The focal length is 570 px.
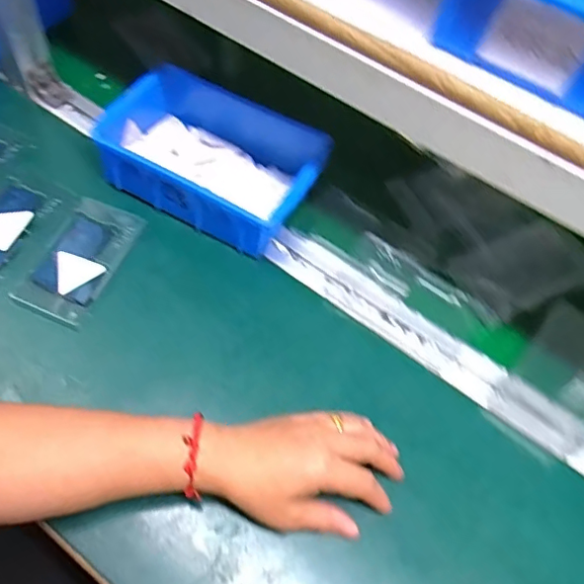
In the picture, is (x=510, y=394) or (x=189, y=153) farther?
(x=189, y=153)

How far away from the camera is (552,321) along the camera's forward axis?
0.54 metres

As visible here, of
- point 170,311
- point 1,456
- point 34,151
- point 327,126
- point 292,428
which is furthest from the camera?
point 327,126

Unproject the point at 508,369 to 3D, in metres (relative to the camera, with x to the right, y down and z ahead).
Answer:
(0.188, 0.069, 0.520)

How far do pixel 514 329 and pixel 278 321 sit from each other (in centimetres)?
21.4

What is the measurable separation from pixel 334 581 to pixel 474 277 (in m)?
0.30

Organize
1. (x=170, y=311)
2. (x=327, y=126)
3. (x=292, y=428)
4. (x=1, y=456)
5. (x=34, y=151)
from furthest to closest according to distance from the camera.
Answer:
(x=327, y=126)
(x=34, y=151)
(x=170, y=311)
(x=292, y=428)
(x=1, y=456)

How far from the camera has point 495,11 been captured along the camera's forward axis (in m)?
0.34

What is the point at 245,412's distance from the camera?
0.48 m

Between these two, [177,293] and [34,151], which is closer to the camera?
[177,293]

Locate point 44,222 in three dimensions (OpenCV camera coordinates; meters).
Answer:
(-0.243, -0.067, 0.534)

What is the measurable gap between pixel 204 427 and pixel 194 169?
27.1 centimetres

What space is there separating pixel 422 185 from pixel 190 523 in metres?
0.40

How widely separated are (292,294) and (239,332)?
2.52 inches

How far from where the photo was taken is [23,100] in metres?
0.62

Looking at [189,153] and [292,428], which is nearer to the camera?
[292,428]

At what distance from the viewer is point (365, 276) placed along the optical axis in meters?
0.55

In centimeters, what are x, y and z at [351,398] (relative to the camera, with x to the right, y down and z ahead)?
(4.9, 9.4, 49.7)

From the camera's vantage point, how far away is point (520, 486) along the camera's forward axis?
1.539 ft

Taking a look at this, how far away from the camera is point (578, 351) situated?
0.53 metres

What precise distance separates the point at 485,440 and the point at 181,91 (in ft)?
1.50

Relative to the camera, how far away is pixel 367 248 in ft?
1.77

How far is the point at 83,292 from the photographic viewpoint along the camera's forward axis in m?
0.50
